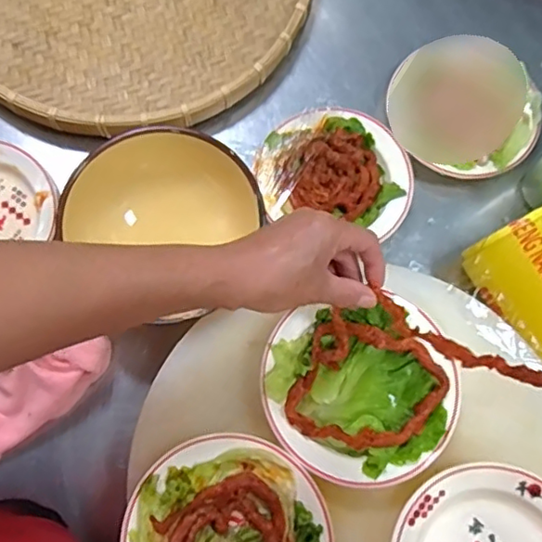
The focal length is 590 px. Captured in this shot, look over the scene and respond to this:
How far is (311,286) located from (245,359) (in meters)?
0.13

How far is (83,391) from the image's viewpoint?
0.53 metres

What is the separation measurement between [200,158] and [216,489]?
295 millimetres

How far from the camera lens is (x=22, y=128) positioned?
601 millimetres

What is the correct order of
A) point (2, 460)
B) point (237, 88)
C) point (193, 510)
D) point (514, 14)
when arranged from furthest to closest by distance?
point (514, 14), point (237, 88), point (2, 460), point (193, 510)

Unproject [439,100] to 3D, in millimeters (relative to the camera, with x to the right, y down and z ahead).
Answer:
(163, -169, 598)

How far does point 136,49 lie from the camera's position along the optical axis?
0.64m

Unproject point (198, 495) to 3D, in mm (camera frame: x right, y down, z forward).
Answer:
(-58, 170, 452)

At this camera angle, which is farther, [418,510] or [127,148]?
[127,148]

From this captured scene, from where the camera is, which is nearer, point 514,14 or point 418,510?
point 418,510

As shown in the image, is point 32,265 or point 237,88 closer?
point 32,265

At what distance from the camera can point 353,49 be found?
665 mm

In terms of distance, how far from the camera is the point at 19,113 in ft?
1.91

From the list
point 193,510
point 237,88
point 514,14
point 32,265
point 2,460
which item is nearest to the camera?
point 32,265

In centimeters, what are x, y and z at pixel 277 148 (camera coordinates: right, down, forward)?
(0.4, -12.3, 59.2)

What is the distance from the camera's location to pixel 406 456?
472mm

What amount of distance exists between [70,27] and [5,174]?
0.645 ft

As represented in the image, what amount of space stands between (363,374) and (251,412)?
0.10 metres

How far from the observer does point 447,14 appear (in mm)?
672

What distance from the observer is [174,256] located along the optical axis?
37.2cm

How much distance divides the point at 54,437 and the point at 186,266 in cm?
28.0

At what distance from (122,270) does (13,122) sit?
1.151ft

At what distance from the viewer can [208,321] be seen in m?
0.51
